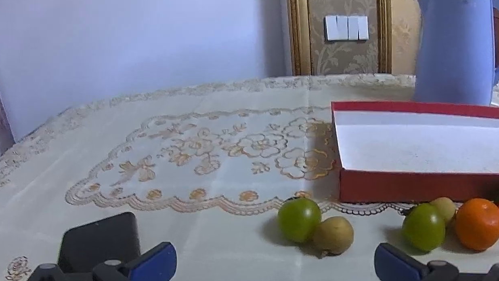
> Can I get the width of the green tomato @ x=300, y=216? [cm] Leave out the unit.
3.0
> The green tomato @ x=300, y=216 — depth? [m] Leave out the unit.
0.220
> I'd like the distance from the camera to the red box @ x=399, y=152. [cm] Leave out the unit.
33.7
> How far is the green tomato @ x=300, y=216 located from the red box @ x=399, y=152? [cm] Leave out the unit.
18.2
